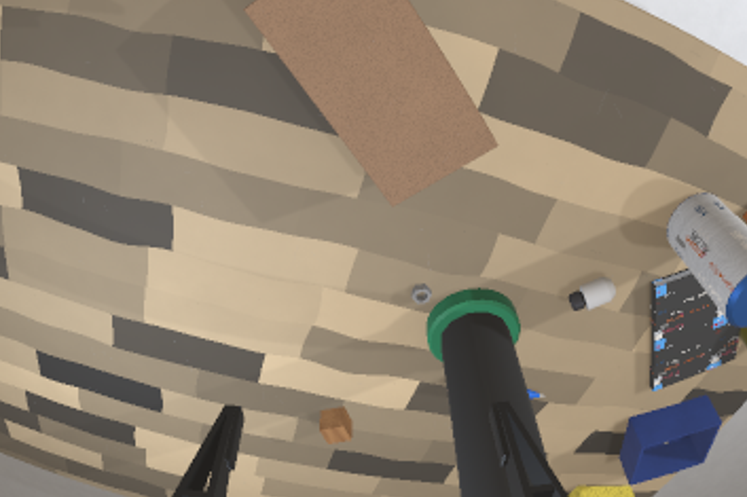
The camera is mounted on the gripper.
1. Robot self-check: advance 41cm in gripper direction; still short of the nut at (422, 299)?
No.
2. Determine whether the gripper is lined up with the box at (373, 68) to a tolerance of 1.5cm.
No.
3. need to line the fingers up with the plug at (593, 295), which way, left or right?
Right.
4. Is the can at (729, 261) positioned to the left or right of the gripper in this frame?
Right.
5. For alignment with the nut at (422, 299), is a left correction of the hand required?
No.
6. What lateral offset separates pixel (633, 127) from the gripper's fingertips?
Right: 0.223m.
